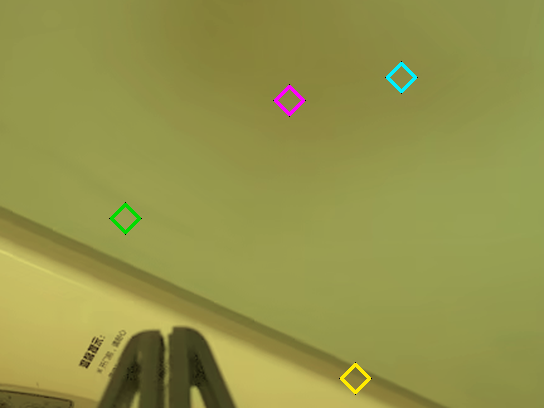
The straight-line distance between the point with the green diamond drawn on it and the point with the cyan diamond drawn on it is 11 centimetres.
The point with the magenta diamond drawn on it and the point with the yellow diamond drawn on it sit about 14 centimetres from each other.
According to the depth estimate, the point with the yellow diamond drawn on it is 29 centimetres from the camera.
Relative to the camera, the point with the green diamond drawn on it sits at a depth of 24 centimetres.
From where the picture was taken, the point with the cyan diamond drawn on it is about 22 centimetres away.
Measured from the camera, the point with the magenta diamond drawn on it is 22 centimetres away.
